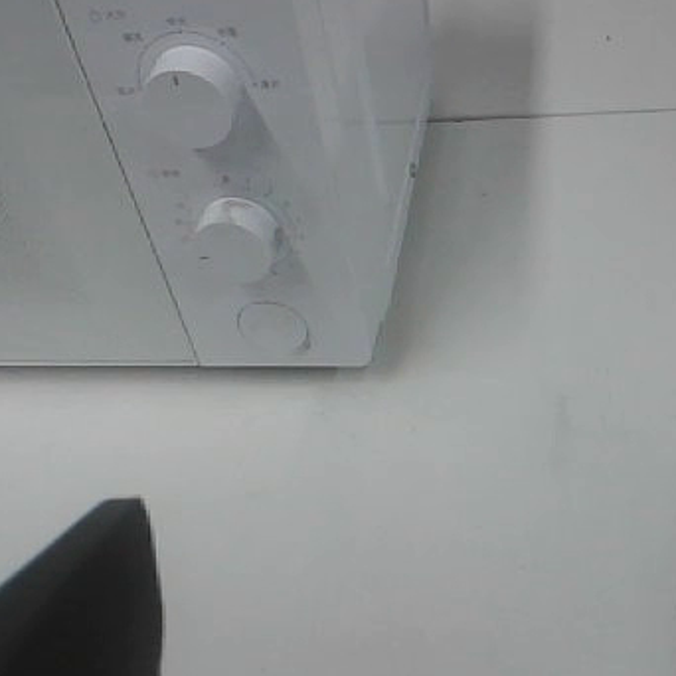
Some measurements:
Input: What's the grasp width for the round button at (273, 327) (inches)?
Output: 1.3 in
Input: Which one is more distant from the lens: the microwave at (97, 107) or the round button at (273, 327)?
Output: the round button
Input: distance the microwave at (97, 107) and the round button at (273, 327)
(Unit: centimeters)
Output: 13.5 cm
